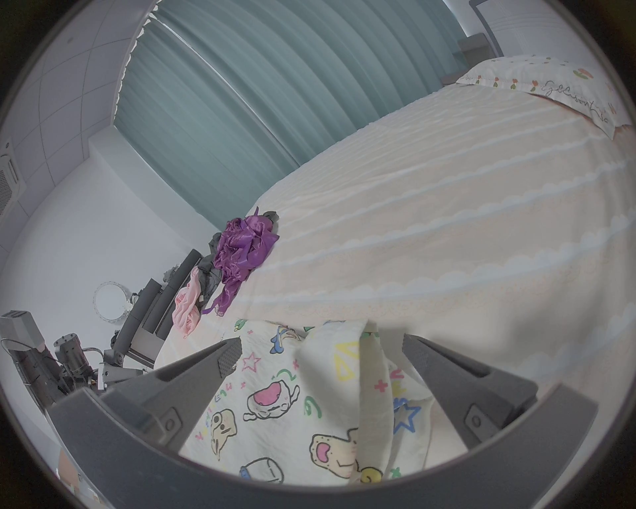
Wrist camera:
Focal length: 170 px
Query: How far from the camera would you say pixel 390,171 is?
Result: About 0.303m
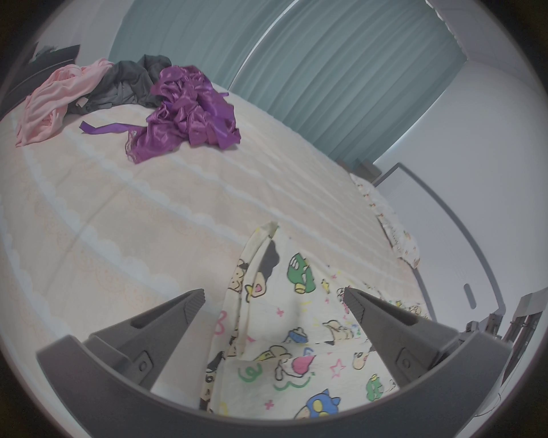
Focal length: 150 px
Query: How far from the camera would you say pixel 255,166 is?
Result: About 0.296m
